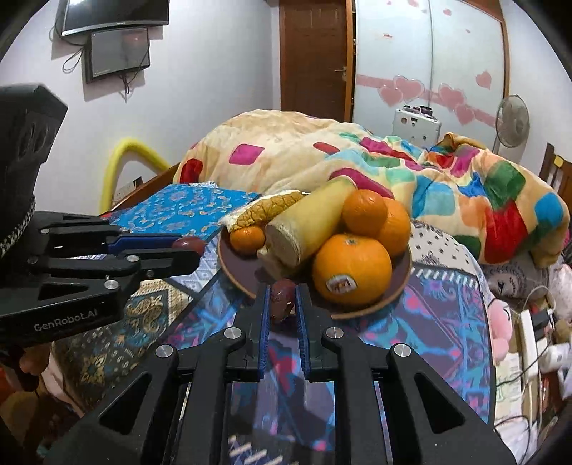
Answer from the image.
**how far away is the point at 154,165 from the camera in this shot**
Approx. 120.2 centimeters

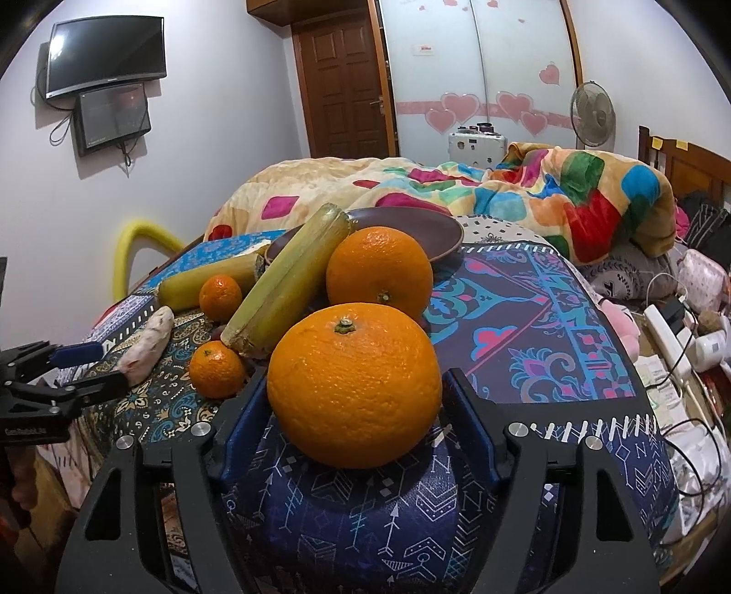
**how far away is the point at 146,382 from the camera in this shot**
Approx. 15.1 centimeters

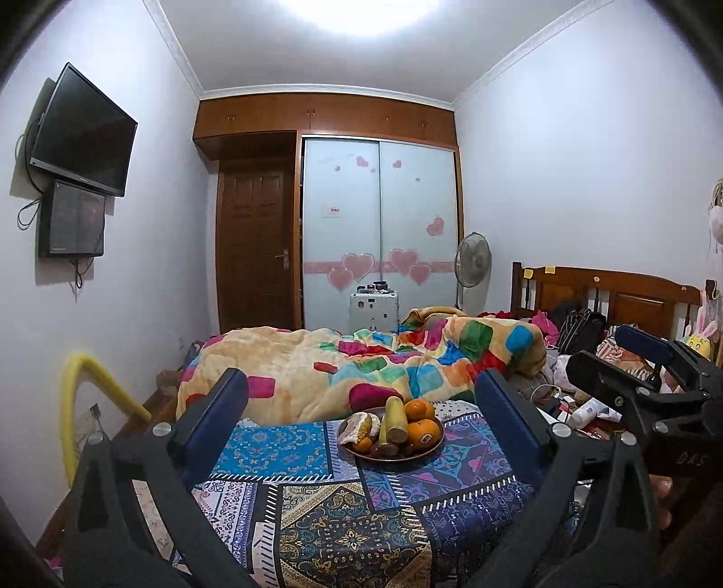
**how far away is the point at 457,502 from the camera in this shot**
Approx. 27.7 centimeters

